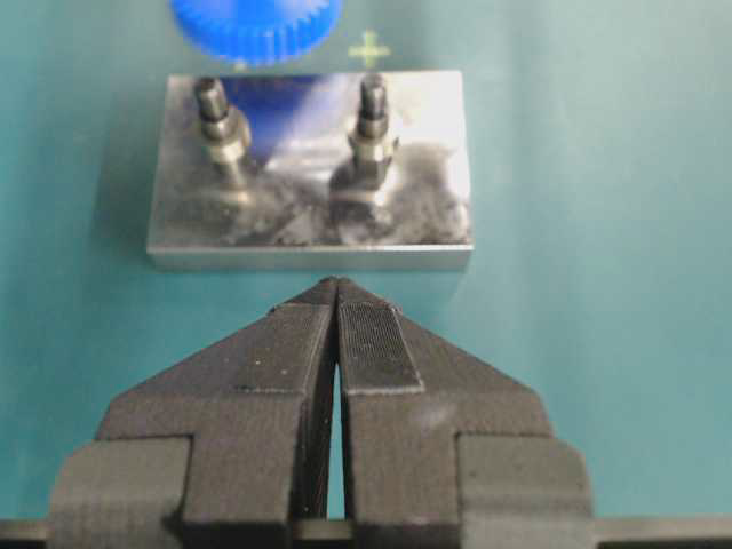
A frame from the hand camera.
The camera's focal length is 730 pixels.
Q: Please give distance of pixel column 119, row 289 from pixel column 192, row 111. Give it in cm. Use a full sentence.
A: Between pixel column 119, row 289 and pixel column 192, row 111, the distance is 9.5 cm.
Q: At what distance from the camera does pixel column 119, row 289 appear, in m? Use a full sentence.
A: In camera coordinates, pixel column 119, row 289 has a depth of 0.349 m.
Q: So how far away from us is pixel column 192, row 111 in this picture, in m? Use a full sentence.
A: Relative to the camera, pixel column 192, row 111 sits at a depth of 0.362 m.
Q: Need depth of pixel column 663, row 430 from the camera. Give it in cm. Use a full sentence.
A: From the viewpoint of this photo, pixel column 663, row 430 is 31.2 cm away.
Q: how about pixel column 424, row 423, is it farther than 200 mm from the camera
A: no
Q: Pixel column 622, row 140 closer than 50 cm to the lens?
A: yes
